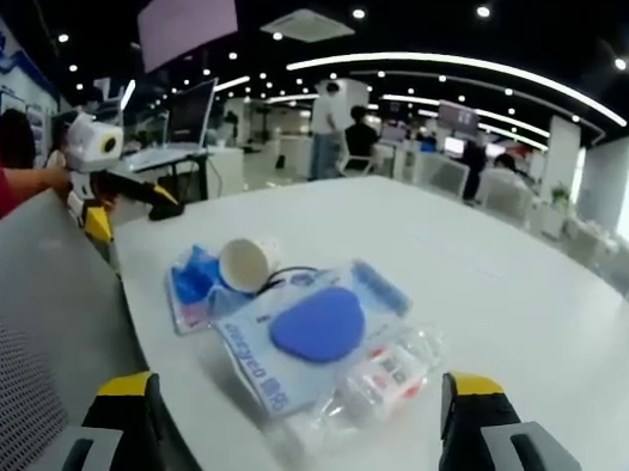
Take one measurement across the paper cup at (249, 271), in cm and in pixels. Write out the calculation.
True size ~ 6.8 cm
Opposite edges: (249, 239), (249, 292)
Apparent size = 292 - 239 = 53 px
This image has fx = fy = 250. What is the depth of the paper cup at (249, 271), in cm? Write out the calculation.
Distance = focal length * true size / apparent size = 250 * 6.8 / 53 = 32.1 cm
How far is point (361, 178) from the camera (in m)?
1.126
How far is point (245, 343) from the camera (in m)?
0.219
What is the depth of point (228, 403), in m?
0.199
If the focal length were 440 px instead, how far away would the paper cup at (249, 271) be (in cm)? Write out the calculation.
Distance = focal length * true size / apparent size = 440 * 6.8 / 53 = 56.5 cm
